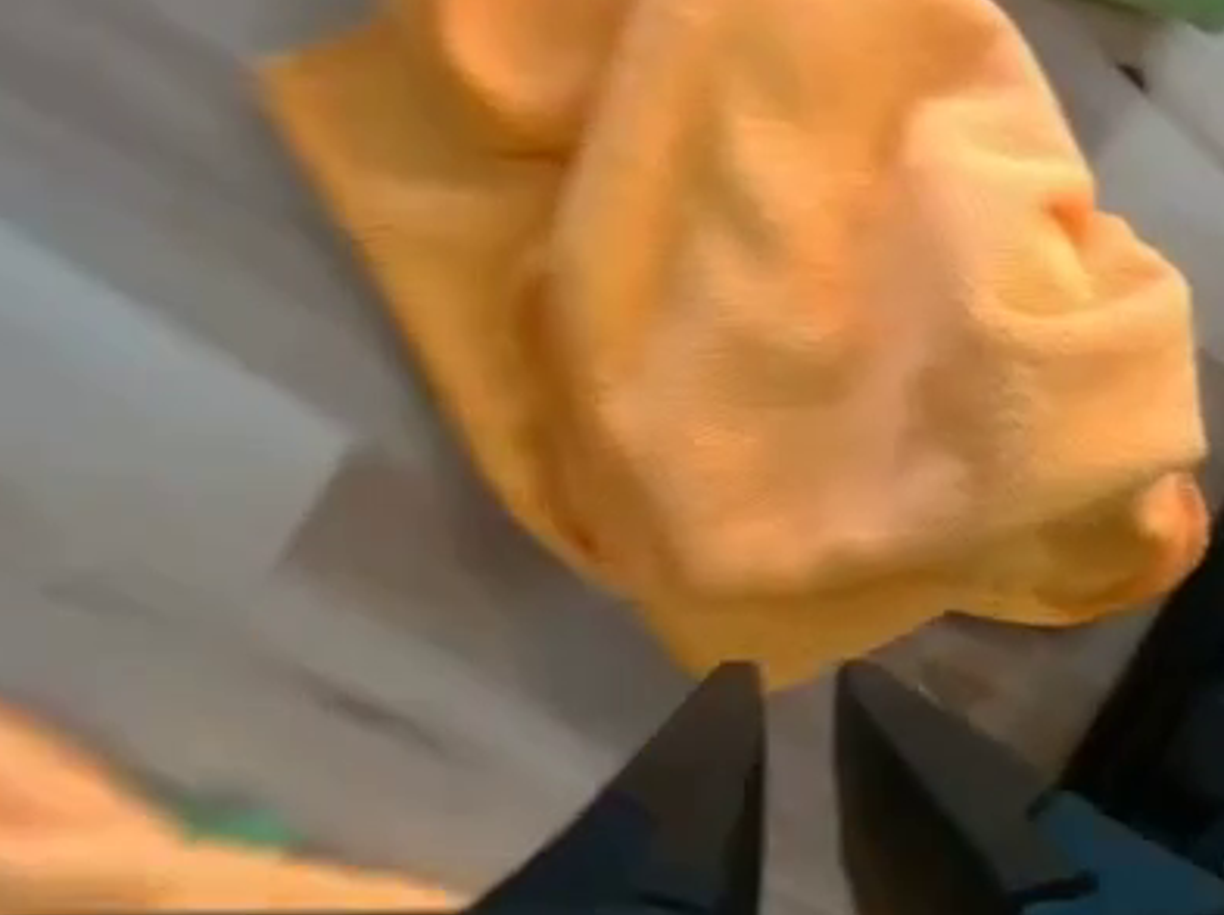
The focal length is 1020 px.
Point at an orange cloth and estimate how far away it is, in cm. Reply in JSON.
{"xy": [801, 337], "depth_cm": 20.0}
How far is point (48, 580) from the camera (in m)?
0.209
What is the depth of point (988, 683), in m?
0.270
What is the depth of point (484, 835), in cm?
24.0
